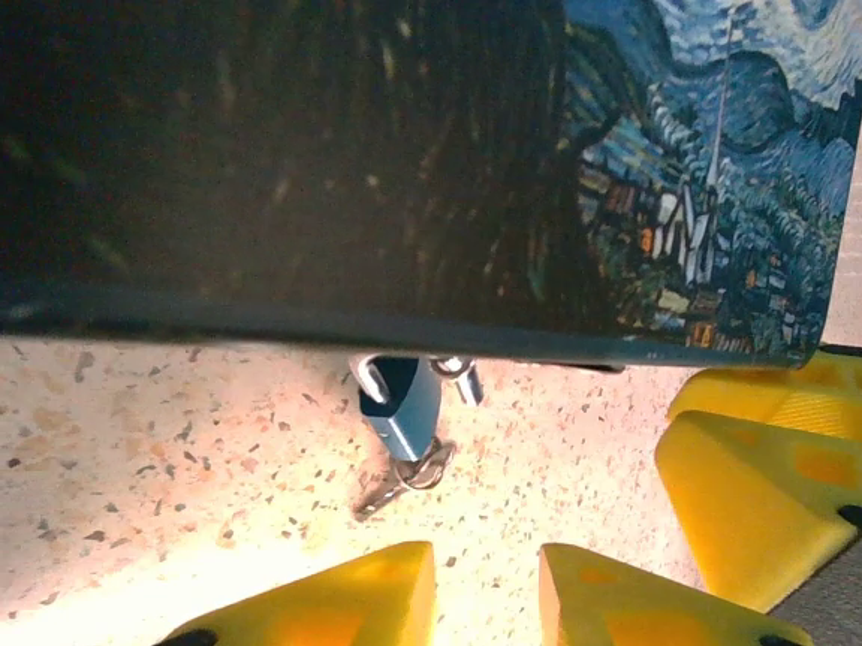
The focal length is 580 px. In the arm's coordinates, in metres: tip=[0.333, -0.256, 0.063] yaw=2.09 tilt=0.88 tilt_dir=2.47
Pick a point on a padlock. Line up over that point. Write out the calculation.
Padlock: at (400, 392)
Where the gripper would land: (312, 486)
Error right in the picture ≈ 0.009 m
Error up in the picture ≈ 0.024 m
Picture right, in the arm's axes = (cos(yaw), sin(yaw)) = (cos(2.09), sin(2.09)) = (-0.496, 0.868)
Picture up, in the arm's axes = (-sin(yaw), cos(yaw)) = (-0.868, -0.496)
Move = error right · picture right + error up · picture up = 0.009 · (-0.496, 0.868) + 0.024 · (-0.868, -0.496) = (-0.025, -0.004) m
Target = tip + move = (0.333, -0.256) + (-0.025, -0.004) = (0.308, -0.260) m
Distance to move = √((-0.025)² + (-0.004)²) = 0.025 m
Already lined up (within 0.02 m)? 0.025 ≥ 0.02, so no
